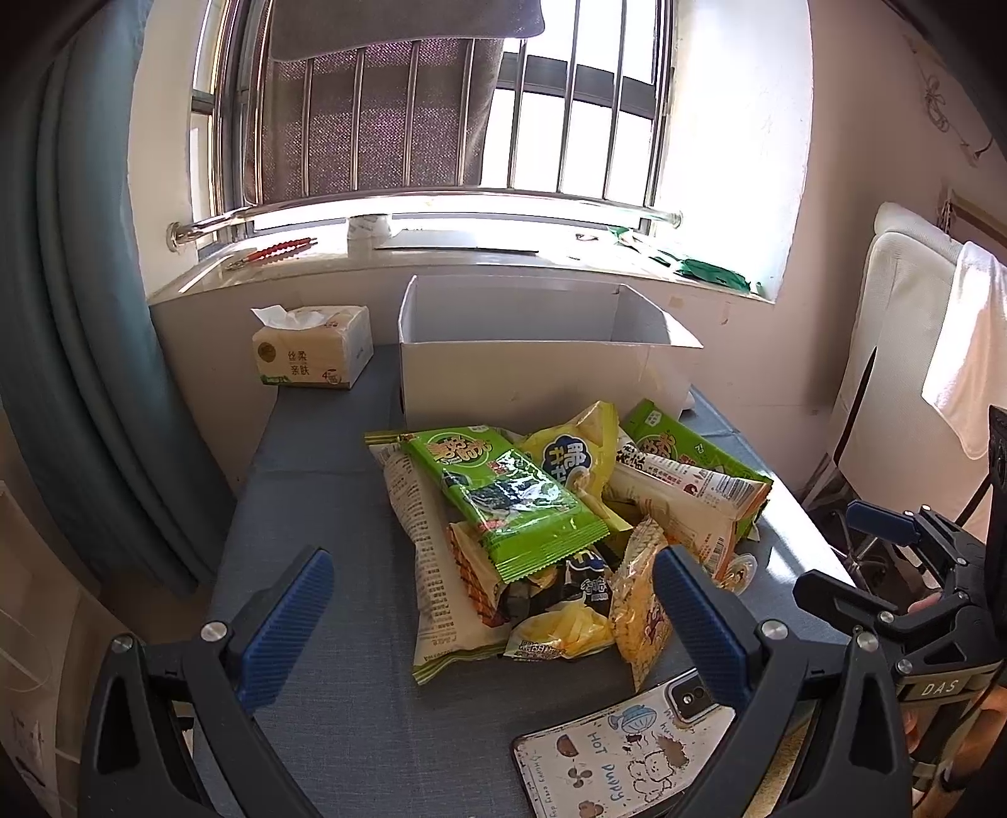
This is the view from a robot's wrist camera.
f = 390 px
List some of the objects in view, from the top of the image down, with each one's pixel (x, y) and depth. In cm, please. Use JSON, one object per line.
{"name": "white tape roll", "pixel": [374, 228], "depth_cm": 67.0}
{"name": "red pen", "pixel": [285, 248], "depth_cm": 62.0}
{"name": "green plastic bag", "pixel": [695, 269], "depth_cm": 63.1}
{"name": "tissue pack", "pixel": [316, 346], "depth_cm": 40.7}
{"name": "white cardboard box", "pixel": [524, 354], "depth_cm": 30.7}
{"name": "green snack packet", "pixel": [654, 431], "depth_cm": 33.5}
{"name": "yellow snack bag", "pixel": [579, 453], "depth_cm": 25.5}
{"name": "white snack bag", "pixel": [698, 509], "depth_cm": 23.7}
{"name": "green snack packet", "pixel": [526, 521], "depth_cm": 20.6}
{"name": "white snack bag", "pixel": [450, 629], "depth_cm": 20.1}
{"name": "yellow snack bag", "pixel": [571, 629], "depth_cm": 19.1}

